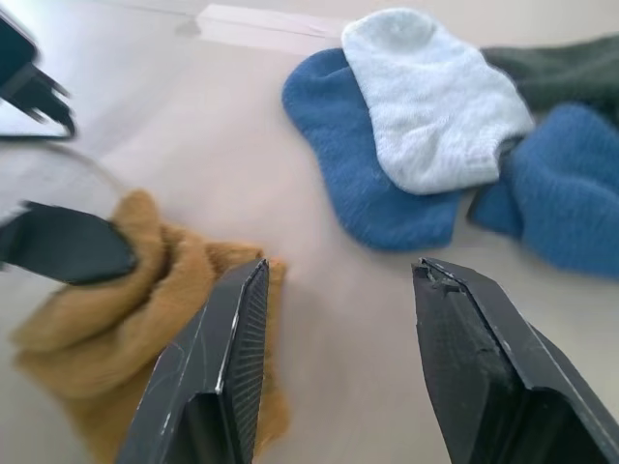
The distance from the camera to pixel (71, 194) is twenty-two centimetres.
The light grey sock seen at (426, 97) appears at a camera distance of twenty-one centimetres.
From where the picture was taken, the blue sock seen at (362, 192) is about eighteen centimetres away.
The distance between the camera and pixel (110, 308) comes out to fourteen centimetres.
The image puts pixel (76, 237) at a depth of fifteen centimetres.
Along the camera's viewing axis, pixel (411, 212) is seventeen centimetres out.
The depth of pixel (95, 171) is twenty-three centimetres.
